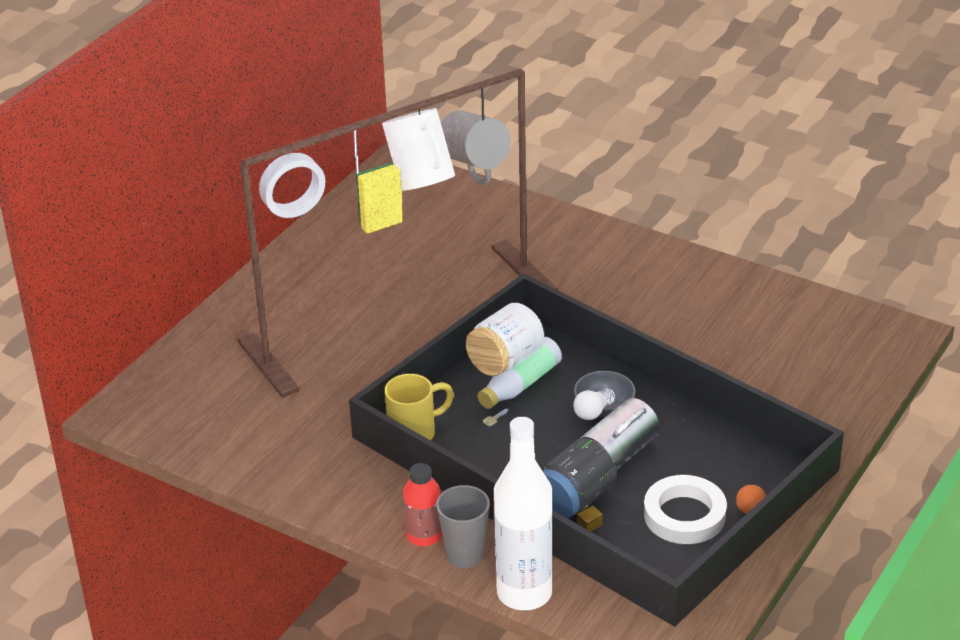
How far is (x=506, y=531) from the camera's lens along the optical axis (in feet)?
8.549

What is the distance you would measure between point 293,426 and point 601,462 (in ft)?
1.626

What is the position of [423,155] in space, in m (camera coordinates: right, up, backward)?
(-0.085, 0.249, -2.999)

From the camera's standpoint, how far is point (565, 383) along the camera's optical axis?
120.24 inches

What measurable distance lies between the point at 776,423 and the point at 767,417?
16mm

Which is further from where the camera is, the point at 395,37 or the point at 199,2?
the point at 395,37

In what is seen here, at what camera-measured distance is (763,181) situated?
16.485 ft

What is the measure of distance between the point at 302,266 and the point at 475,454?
1.835 ft

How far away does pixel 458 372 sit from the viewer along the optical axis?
3.081m

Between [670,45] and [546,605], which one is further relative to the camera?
[670,45]

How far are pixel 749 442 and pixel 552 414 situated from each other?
0.298m

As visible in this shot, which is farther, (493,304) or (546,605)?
(493,304)

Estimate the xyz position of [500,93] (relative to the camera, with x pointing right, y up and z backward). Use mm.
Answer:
(56, 615, -5386)

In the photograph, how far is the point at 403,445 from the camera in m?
2.887

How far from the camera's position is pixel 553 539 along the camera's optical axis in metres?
2.747

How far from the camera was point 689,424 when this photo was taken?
117.01 inches

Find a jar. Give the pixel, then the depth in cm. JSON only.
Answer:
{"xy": [505, 339], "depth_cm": 295.0}

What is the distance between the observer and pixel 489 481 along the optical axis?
9.130ft
